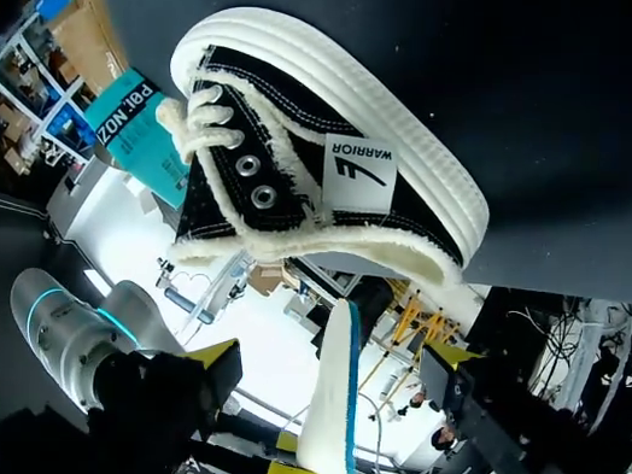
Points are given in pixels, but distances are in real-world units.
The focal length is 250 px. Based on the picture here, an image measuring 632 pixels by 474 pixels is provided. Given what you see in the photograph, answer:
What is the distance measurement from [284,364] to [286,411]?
89.6cm

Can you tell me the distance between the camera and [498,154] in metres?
0.097

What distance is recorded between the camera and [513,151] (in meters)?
0.089

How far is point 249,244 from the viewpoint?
0.100m

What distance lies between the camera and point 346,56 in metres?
0.108

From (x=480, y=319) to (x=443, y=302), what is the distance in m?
1.728

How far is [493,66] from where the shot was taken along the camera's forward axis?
0.065 meters

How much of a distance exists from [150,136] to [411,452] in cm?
590.6

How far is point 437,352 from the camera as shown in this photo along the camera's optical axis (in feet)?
0.295

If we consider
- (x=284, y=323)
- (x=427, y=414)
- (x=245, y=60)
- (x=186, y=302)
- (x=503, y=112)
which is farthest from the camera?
(x=427, y=414)

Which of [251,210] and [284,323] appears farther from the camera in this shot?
[284,323]

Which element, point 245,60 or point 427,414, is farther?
point 427,414

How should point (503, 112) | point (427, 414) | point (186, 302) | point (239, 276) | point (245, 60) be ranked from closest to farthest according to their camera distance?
point (503, 112)
point (245, 60)
point (186, 302)
point (239, 276)
point (427, 414)

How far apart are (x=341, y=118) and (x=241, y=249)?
2.94 inches

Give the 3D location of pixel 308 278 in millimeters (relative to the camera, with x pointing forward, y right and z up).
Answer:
(1420, -45, -231)

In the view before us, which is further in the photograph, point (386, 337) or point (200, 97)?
point (386, 337)

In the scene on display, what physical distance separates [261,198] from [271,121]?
0.128ft

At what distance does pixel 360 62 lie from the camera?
0.111 m

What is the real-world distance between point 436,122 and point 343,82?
0.170 feet

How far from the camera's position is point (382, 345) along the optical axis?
315.1cm

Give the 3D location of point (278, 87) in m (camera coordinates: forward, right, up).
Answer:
(0.109, -0.019, 0.074)

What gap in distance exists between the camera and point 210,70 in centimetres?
10.9

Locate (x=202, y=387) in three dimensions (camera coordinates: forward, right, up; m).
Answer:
(0.066, -0.038, -0.049)
